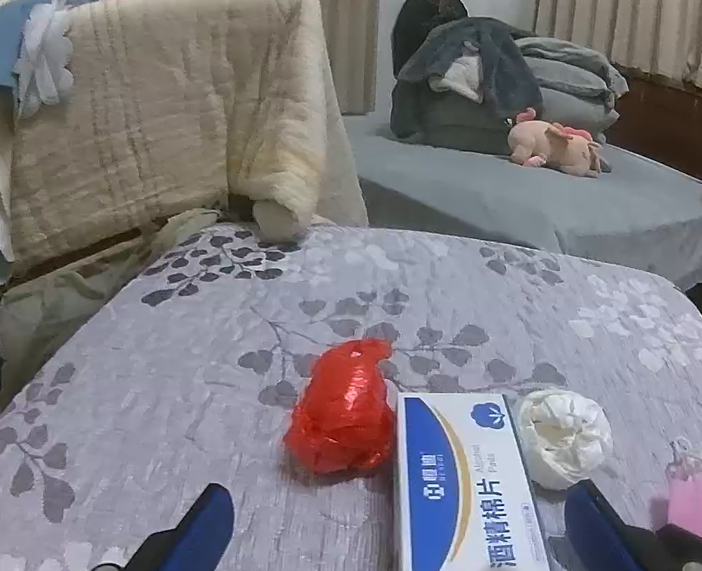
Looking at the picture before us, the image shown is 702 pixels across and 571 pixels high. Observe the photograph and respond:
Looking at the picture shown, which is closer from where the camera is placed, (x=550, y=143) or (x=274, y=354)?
(x=274, y=354)

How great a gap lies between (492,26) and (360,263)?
1390mm

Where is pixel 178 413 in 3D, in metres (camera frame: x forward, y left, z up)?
(0.226, 0.102, -0.070)

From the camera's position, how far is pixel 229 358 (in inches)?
10.66

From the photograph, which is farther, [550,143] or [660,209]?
[550,143]

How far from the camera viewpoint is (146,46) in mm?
353

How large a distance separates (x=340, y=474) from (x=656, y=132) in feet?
8.729

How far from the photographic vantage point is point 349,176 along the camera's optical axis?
0.615m

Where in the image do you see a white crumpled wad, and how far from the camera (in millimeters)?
(566, 437), 166 millimeters

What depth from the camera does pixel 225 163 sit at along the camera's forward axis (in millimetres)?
489

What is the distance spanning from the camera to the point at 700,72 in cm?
155.4

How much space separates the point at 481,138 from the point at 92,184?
1.268 meters

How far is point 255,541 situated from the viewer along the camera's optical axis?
0.513 ft

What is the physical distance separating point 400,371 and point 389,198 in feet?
2.350

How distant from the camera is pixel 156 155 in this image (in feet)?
1.370

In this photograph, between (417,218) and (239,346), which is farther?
(417,218)

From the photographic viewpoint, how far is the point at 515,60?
1.260m

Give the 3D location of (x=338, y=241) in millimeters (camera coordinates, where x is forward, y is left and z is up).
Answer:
(438, 14, 45)

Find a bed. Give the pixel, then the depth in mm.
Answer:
(538, 198), 791 mm

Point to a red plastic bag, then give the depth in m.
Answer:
(347, 409), 0.174 m
